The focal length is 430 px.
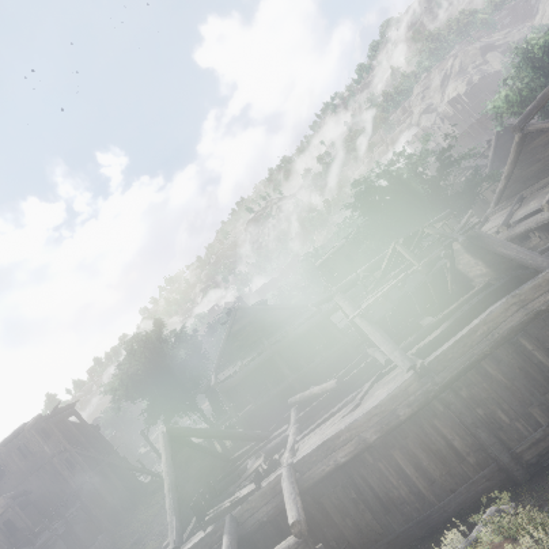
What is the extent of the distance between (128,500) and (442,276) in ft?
90.9

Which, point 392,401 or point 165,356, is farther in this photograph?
point 165,356

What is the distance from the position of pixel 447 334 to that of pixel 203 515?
31.5ft

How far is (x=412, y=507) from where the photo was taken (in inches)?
478

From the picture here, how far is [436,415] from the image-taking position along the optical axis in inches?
489

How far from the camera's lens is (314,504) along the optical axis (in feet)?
40.2

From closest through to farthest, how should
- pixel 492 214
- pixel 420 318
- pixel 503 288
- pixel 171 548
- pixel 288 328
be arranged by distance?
pixel 171 548
pixel 503 288
pixel 420 318
pixel 492 214
pixel 288 328

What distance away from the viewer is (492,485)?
39.2ft

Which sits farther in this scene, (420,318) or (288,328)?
(288,328)

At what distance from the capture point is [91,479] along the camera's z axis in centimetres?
2983

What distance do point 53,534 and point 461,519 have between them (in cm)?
2090

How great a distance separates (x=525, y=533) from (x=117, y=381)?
37.8 m

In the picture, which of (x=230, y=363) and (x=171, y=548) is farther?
(x=230, y=363)

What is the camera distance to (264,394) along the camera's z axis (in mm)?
29806

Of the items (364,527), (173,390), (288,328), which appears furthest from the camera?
(173,390)

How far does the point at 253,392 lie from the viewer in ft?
102

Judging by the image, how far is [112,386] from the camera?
3790cm

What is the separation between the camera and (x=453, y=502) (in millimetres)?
12016

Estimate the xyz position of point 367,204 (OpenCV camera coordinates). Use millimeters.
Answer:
(6916, -5333, 35483)

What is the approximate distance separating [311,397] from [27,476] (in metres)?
21.5

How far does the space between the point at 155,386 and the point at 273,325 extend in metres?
15.4

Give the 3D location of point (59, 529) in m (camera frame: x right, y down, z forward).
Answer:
(-12.01, 14.23, 22.27)

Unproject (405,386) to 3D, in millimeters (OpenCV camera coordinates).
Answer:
(3505, 3144, 12581)
